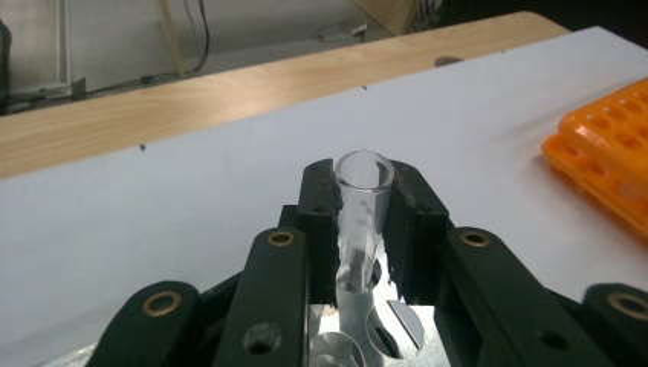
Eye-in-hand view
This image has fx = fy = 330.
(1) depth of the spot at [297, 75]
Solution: About 14 inches.
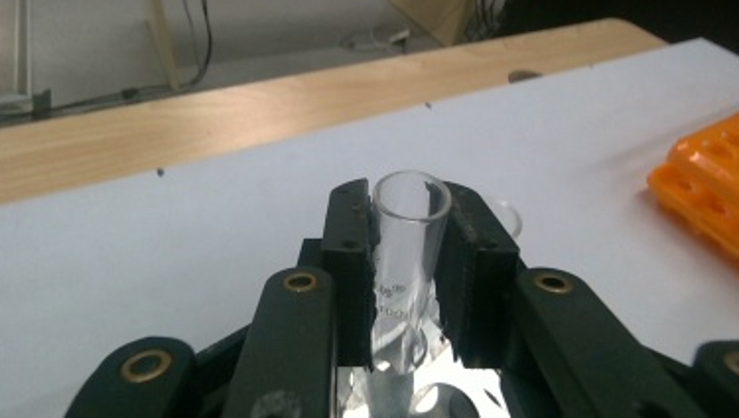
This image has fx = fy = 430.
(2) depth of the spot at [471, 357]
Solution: About 3 inches.
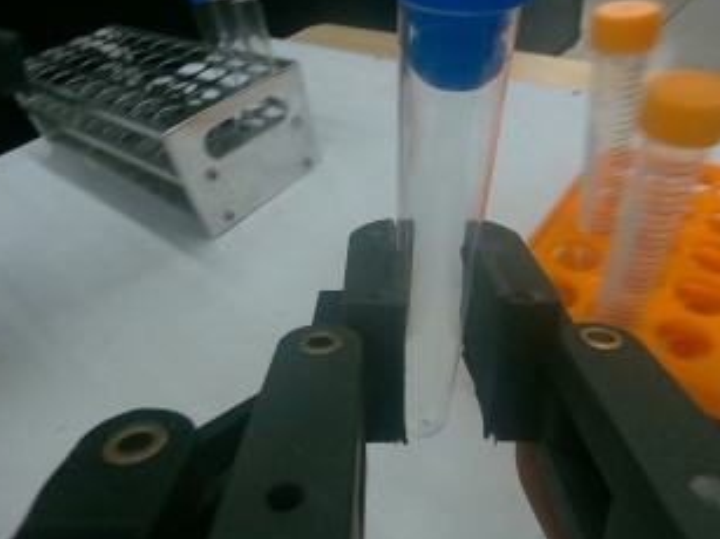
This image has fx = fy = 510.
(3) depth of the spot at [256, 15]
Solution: About 12 inches.
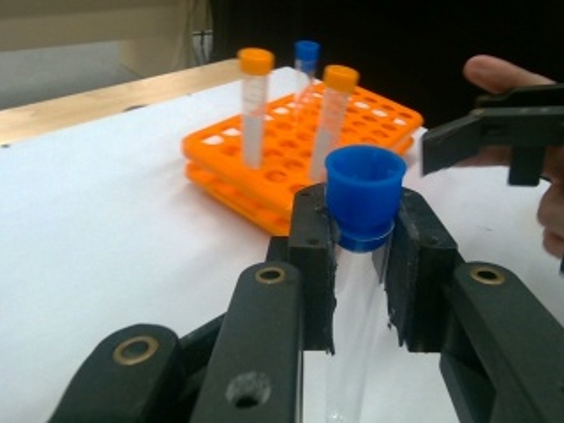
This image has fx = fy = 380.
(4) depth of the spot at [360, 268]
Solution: About 4 inches.
